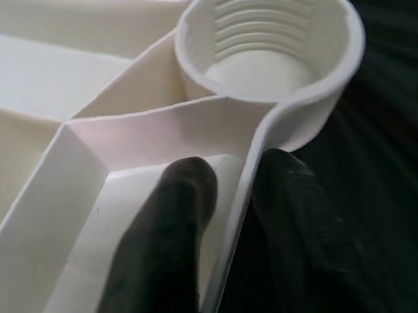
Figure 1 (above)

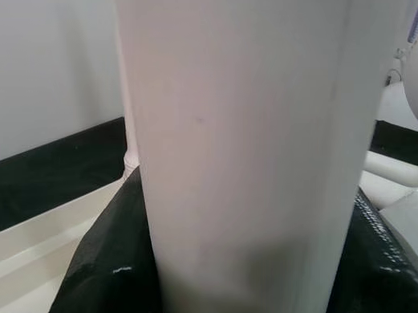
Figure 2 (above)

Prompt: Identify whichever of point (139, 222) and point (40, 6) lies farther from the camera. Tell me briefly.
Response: point (40, 6)

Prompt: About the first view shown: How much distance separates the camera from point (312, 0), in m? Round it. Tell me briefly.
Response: I'd say 0.12 metres.

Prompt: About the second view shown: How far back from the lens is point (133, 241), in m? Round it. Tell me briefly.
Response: Around 0.06 metres.

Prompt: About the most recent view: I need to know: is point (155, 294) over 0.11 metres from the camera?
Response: No.

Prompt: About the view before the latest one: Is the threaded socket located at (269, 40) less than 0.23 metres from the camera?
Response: Yes.

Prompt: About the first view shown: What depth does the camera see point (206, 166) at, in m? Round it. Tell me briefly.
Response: Depth: 0.09 metres.

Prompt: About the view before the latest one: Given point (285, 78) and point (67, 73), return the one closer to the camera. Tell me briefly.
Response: Should be point (285, 78).

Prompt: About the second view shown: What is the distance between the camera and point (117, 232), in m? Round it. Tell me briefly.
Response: I'd estimate 0.06 metres.

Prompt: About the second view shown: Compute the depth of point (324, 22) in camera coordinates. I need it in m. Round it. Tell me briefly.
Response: Around 0.04 metres.

